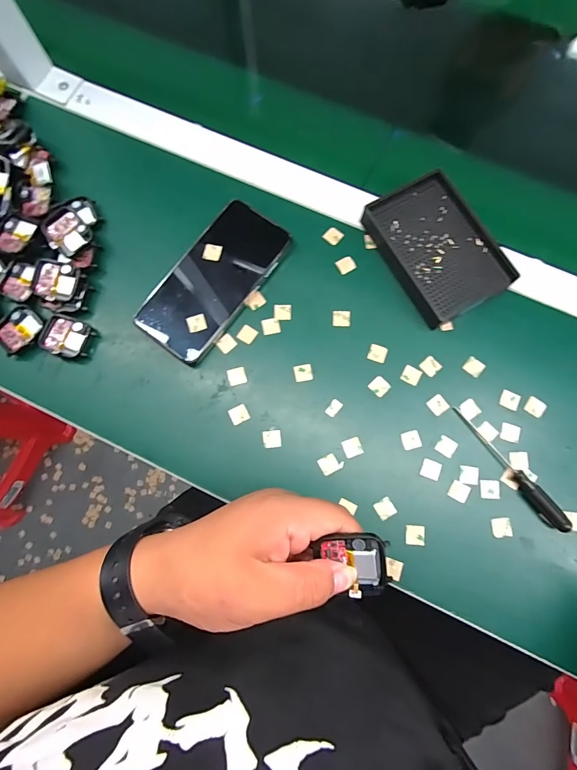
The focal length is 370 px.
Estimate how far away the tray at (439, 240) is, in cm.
36.1
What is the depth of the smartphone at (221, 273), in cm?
35.9
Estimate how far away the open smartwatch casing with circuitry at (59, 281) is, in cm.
35.4
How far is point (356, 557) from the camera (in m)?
0.219
